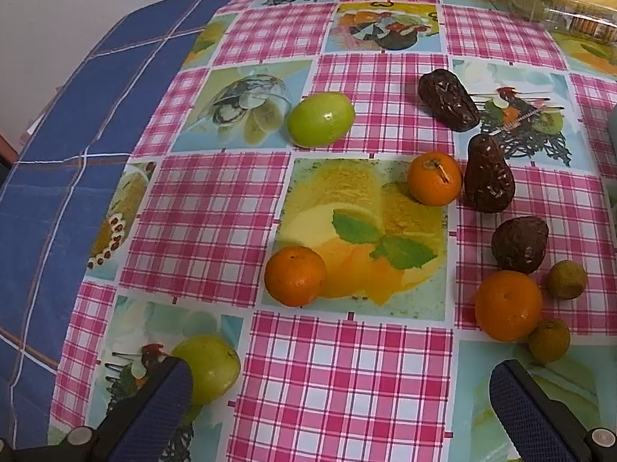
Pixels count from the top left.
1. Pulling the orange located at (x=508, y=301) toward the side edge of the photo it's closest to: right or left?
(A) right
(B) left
(A)
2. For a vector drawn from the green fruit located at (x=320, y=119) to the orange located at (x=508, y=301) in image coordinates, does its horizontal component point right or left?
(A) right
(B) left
(A)
